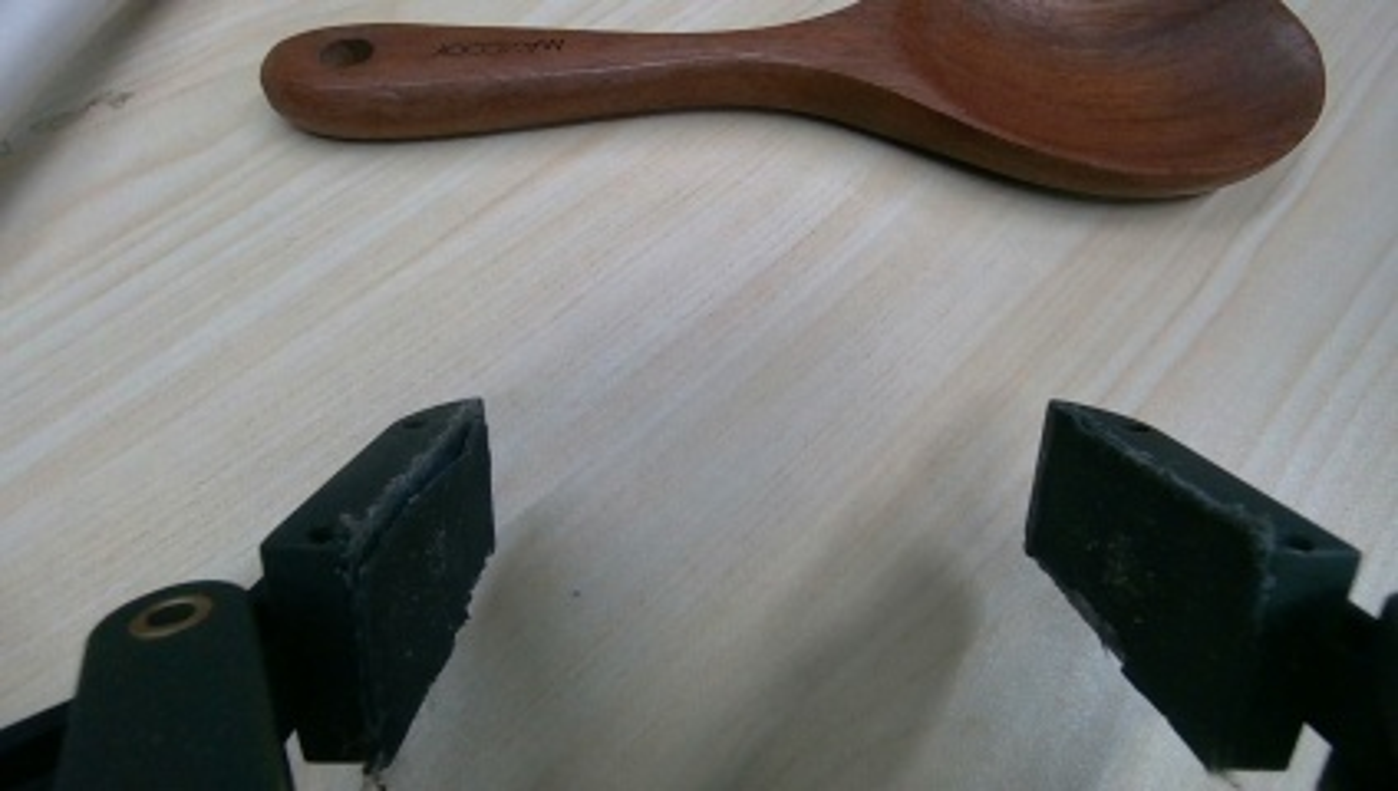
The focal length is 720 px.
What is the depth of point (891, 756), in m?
0.101
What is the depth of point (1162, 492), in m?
0.072
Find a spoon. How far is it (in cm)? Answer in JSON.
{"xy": [825, 84], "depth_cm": 14.3}
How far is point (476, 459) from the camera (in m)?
0.086
